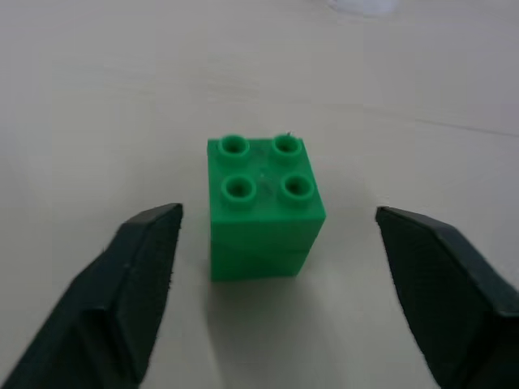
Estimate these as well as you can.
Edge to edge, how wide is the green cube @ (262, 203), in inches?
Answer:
approx. 1.3 inches
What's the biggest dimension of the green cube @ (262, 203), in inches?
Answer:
approx. 2.0 inches
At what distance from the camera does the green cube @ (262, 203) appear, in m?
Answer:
approx. 0.093 metres
